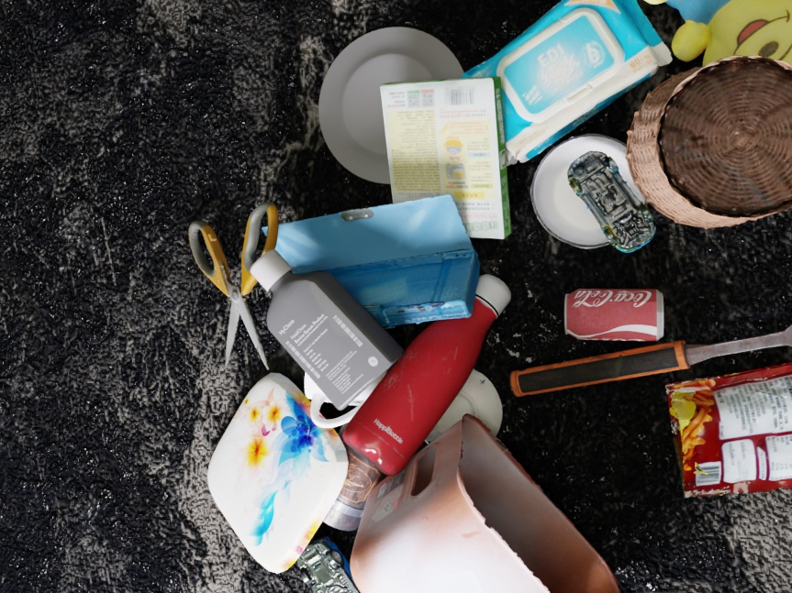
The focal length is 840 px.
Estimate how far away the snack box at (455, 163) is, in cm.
89.8
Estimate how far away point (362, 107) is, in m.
0.95
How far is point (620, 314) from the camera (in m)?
0.85
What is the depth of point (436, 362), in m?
0.85
